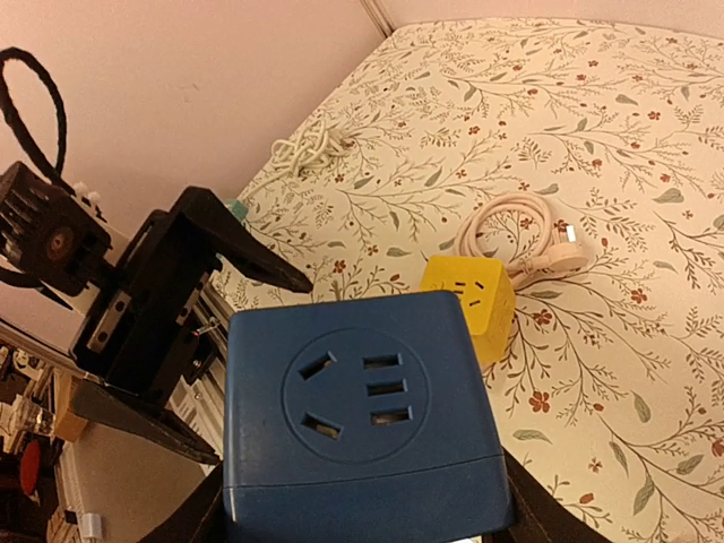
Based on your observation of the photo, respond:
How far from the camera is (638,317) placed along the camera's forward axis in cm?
26.0

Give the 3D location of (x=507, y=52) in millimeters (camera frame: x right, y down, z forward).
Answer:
(233, -352, 531)

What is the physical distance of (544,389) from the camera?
0.276 meters

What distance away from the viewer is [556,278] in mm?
318

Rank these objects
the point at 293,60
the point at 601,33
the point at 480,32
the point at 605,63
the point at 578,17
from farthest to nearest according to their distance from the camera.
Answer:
the point at 293,60
the point at 480,32
the point at 578,17
the point at 601,33
the point at 605,63

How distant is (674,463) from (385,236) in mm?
374

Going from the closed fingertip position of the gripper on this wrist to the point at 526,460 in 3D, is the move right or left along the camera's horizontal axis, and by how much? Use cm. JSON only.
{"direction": "right", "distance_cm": 12.3}

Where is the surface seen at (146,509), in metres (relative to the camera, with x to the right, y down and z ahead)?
(-0.307, 0.339, 0.413)

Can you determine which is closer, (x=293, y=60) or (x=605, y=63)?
(x=605, y=63)

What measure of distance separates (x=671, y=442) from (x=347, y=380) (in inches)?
10.88

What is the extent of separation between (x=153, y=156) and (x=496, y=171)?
22.85 inches

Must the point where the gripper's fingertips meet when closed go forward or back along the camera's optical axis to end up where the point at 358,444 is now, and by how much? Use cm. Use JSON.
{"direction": "back", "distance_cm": 2.1}

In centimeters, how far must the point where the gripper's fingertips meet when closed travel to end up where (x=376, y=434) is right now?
2.8

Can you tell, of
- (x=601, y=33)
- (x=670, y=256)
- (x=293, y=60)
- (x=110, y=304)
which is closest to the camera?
(x=110, y=304)

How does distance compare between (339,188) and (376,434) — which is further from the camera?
(339,188)

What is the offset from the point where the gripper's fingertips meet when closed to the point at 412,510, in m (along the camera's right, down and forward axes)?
(0.008, -0.006, -0.029)

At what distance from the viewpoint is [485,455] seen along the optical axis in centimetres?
7.1

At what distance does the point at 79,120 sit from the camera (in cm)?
50.2

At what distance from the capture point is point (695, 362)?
215mm

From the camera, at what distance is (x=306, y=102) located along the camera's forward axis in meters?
0.779

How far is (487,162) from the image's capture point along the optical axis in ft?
1.417

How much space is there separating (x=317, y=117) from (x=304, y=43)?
0.600 feet

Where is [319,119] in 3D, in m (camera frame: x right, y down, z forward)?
(-0.086, -0.290, 0.707)

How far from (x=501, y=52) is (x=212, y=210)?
56.7 cm

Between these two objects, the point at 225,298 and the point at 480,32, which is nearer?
the point at 225,298

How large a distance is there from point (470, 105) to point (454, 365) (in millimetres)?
508

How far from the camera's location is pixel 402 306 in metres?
0.091
